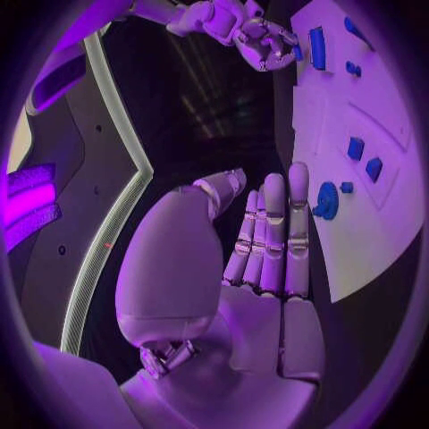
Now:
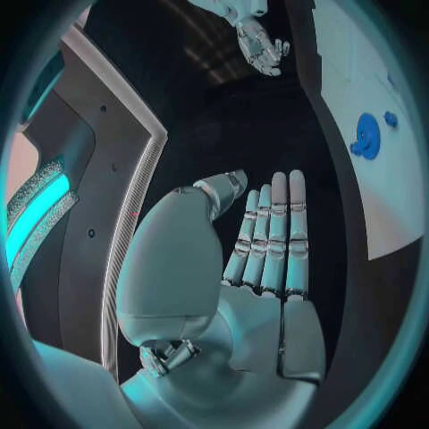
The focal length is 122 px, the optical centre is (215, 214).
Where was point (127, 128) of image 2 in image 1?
[116, 155]
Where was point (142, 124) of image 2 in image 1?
[131, 157]
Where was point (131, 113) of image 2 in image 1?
[123, 142]
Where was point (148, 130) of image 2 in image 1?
[136, 165]
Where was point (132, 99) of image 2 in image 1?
[127, 129]
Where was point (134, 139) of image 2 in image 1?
[121, 169]
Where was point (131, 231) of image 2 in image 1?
[103, 261]
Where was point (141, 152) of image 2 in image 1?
[125, 184]
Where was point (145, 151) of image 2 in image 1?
[129, 184]
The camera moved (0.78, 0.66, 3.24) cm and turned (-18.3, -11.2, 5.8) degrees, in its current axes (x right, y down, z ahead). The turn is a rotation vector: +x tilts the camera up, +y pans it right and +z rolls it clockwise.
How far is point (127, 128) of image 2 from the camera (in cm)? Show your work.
In image 1: (116, 155)
Lens distortion: too large to triangulate
Depth by eye ≈ 114.2 cm
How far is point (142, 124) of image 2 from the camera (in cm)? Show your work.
In image 1: (131, 157)
Lens distortion: too large to triangulate
Depth by eye ≈ 126.6 cm
